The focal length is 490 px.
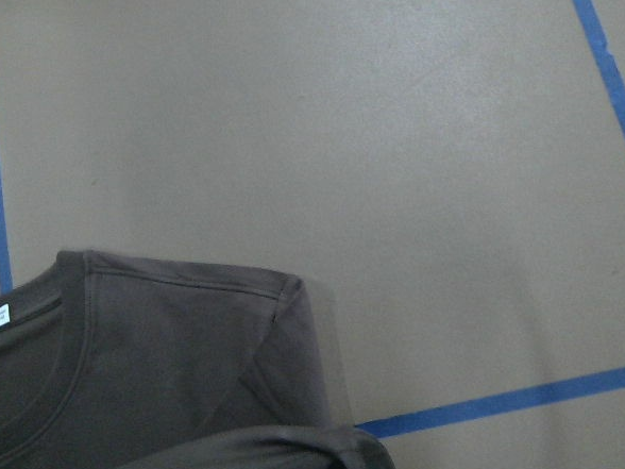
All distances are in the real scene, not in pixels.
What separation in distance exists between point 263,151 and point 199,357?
13.0 centimetres

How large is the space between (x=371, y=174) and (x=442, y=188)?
0.042 metres

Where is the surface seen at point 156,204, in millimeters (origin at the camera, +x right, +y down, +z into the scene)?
(-99, -19, 314)

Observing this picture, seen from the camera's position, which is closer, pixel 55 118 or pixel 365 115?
pixel 365 115

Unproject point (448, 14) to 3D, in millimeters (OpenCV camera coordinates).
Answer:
(84, -136, 301)

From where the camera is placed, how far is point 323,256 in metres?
0.290

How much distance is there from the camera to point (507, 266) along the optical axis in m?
0.271

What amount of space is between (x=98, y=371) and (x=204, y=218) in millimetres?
113

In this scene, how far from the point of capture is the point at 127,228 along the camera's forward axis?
31.5cm

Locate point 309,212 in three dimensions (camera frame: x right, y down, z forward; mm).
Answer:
(-2, -13, 296)

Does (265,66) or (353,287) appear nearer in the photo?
(353,287)

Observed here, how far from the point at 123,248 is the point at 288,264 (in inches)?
4.25

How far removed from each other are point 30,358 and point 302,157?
213 millimetres

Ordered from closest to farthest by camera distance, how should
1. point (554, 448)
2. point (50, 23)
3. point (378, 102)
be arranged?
point (554, 448)
point (378, 102)
point (50, 23)

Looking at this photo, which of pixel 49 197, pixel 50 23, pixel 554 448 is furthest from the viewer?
pixel 50 23

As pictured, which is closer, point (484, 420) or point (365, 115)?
point (484, 420)

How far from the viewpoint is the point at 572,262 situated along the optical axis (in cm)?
26.6

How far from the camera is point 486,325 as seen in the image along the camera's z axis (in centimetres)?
26.8

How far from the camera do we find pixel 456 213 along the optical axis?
28.1cm

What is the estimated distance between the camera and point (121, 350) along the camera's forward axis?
0.300m

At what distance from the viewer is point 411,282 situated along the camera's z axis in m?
0.279

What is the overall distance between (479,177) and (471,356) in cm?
10.1

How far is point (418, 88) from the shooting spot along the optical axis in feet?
0.974
